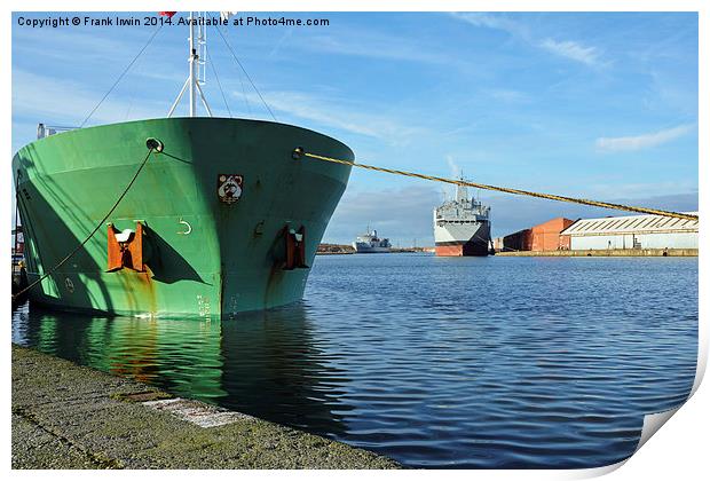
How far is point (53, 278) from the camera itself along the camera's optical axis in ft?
52.5

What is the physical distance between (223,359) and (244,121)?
5041 mm

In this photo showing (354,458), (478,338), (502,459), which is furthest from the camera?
(478,338)

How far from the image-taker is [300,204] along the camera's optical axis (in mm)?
14320

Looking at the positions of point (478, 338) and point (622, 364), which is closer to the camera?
point (622, 364)

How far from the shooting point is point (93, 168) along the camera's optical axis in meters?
12.9

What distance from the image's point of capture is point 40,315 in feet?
53.3

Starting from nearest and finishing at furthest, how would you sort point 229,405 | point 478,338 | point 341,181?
point 229,405, point 478,338, point 341,181

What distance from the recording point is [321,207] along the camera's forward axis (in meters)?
15.6

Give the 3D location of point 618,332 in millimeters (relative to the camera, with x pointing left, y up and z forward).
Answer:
(-5690, -1987, 13055)

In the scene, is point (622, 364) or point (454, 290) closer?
point (622, 364)

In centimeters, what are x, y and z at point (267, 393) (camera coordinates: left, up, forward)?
(106, -185, 734)

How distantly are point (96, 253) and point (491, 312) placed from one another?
10412 mm

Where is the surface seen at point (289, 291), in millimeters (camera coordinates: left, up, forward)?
(1758, -1361, 16172)

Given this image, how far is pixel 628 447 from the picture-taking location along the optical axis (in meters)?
5.41

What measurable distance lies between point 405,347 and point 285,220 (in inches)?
187

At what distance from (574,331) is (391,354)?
520 centimetres

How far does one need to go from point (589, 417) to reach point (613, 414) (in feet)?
1.13

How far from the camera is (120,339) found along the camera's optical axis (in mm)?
11469

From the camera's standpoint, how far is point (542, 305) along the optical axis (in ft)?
62.7

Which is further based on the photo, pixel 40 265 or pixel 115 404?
pixel 40 265

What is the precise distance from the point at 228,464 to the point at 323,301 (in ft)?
56.2

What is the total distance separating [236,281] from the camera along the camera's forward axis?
1332 centimetres
